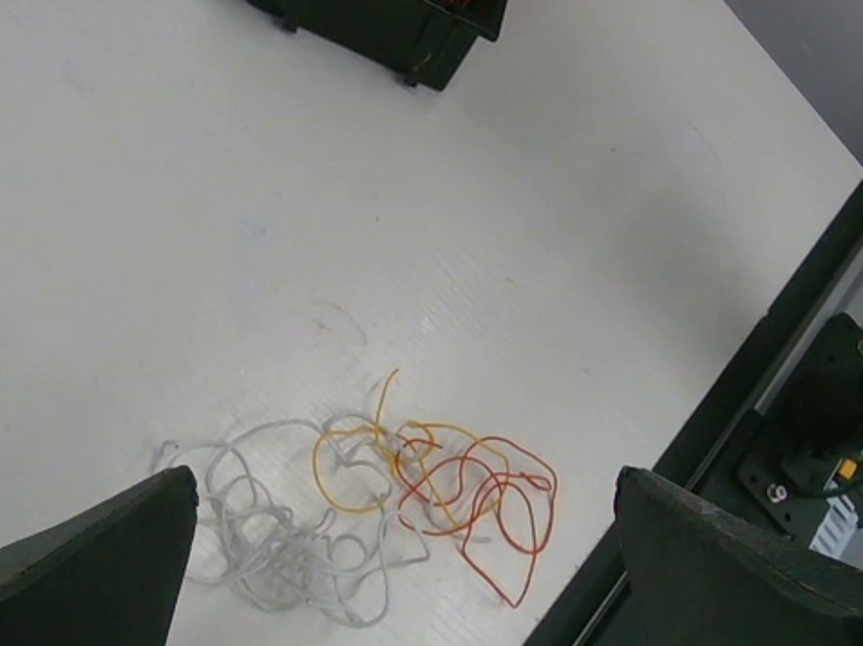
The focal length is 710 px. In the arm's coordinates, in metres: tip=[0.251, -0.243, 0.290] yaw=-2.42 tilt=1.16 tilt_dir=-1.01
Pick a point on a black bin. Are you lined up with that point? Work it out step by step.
Black bin: pixel (364, 6)
Where the gripper would land if it went straight down: (238, 544)
Error right in the image ≈ 0.050 m
Error up in the image ≈ 0.332 m
Image right, in the arm's axes = (cos(yaw), sin(yaw)) = (cos(-2.42), sin(-2.42)) = (-0.751, -0.661)
Image up, in the arm's axes = (-sin(yaw), cos(yaw)) = (0.661, -0.751)
Move = error right * image right + error up * image up = 0.050 * (-0.751, -0.661) + 0.332 * (0.661, -0.751) = (0.182, -0.282) m
Goal = tip + move = (0.251, -0.243) + (0.182, -0.282) = (0.433, -0.525) m
Distance to move = sqrt(0.182^2 + (-0.282)^2) = 0.336 m
Lined up (within 0.02 m)? 0.336 >= 0.02, so no
